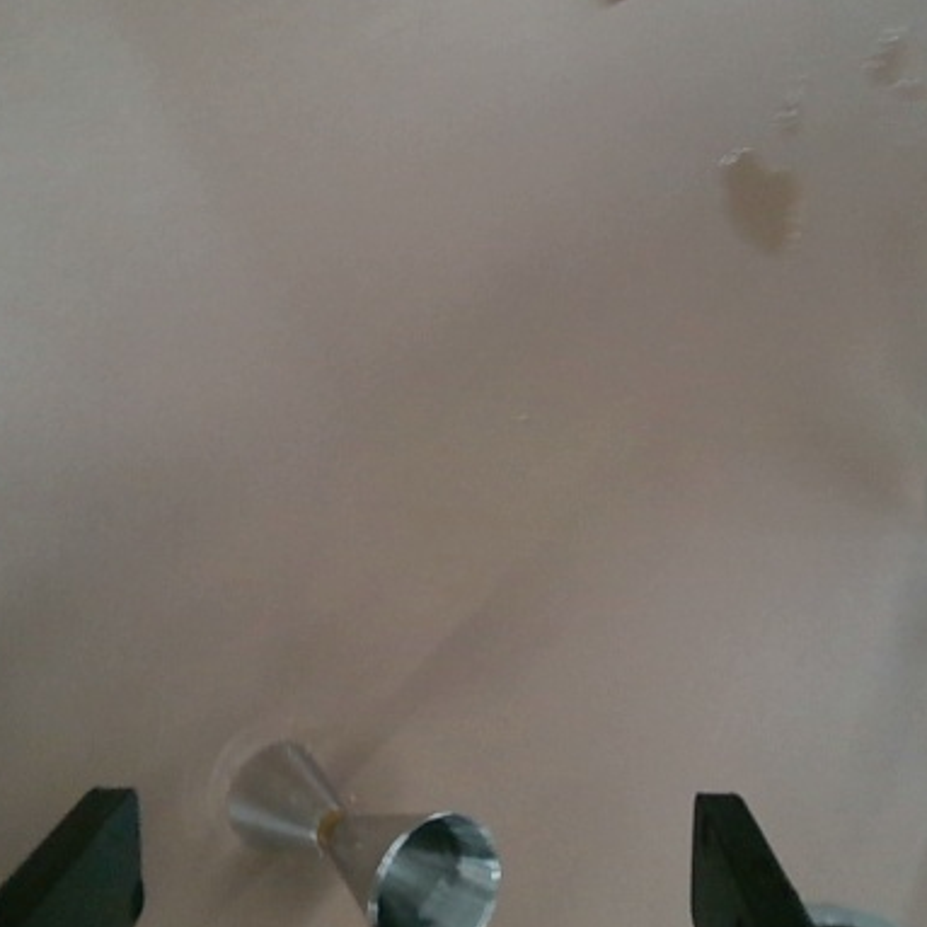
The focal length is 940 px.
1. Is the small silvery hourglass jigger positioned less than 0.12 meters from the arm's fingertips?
no
